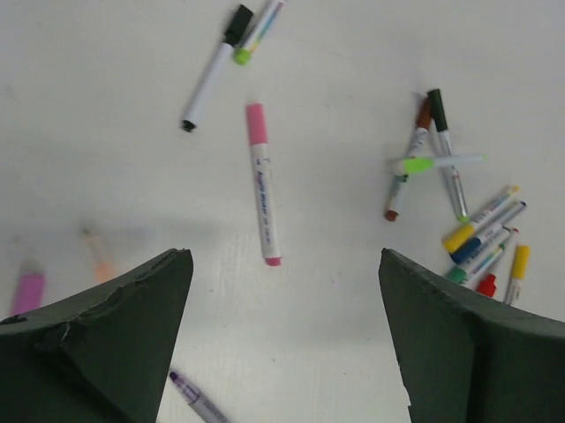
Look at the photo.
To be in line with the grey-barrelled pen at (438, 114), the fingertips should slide 14.7 centimeters right.
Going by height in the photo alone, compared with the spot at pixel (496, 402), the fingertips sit higher.
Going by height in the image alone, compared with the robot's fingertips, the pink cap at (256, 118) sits higher.
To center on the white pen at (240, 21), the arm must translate left.
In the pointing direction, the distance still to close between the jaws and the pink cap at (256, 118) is 13.8 centimeters.
